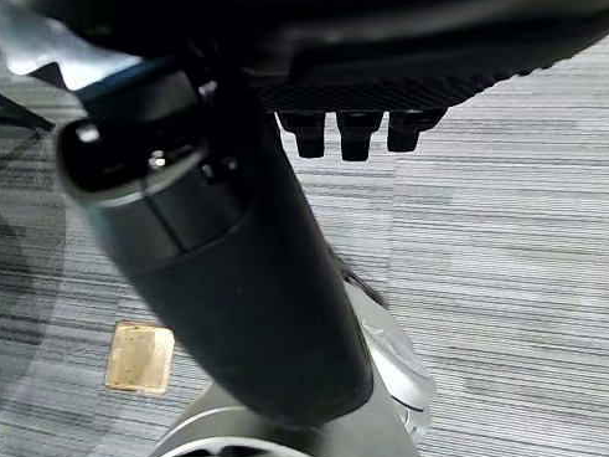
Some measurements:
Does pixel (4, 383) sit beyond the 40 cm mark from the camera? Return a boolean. true
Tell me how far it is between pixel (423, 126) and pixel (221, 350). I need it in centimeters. approx. 8.3 cm
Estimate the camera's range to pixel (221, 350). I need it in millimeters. approx. 68 mm
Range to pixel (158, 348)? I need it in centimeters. approx. 71.7 cm
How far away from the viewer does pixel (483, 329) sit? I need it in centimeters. approx. 60.1 cm
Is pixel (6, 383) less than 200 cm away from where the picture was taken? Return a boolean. true
